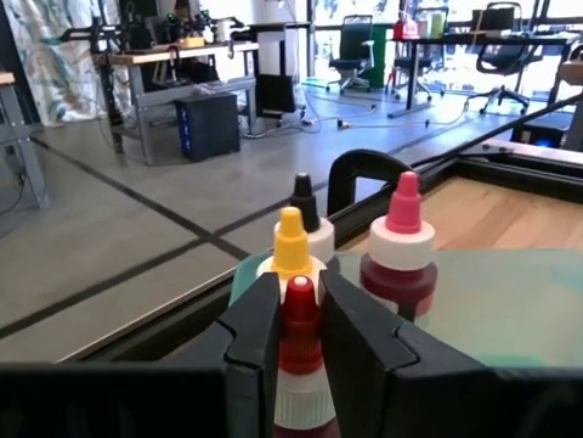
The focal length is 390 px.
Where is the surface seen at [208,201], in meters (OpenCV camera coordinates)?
(-0.528, -0.111, 2.460)

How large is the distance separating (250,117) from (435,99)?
2.191 metres

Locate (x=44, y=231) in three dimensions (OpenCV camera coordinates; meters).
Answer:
(-1.387, 0.071, 2.109)

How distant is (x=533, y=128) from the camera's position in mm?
1980

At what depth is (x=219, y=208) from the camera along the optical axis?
2.346 meters

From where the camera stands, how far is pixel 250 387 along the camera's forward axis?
0.052m

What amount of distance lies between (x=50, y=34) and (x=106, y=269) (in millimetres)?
3311

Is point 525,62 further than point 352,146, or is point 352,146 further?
point 525,62

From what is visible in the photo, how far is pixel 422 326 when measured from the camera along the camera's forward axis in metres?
0.183

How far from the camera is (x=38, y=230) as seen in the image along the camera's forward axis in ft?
6.970

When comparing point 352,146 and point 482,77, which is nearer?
point 352,146

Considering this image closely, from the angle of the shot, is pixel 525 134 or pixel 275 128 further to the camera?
pixel 275 128

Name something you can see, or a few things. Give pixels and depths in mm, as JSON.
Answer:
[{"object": "red-capped dropper bottle", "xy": [296, 319], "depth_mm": 96}]

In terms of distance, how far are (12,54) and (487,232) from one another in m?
4.725

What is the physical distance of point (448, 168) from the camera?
48.1 cm

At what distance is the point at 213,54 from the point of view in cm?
326.2

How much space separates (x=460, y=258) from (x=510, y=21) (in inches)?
149.50

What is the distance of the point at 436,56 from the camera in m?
4.449
